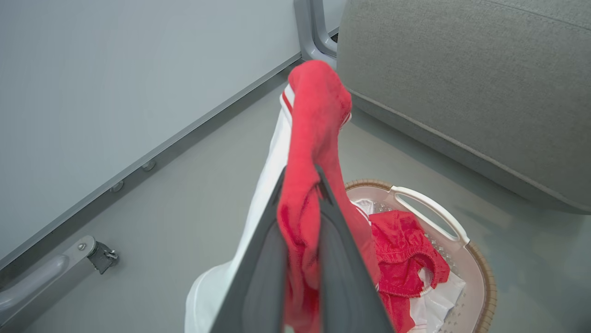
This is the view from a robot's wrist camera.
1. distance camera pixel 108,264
42 centimetres
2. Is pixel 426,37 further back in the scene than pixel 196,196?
no
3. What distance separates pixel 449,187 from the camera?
47 centimetres
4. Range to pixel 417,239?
31 centimetres
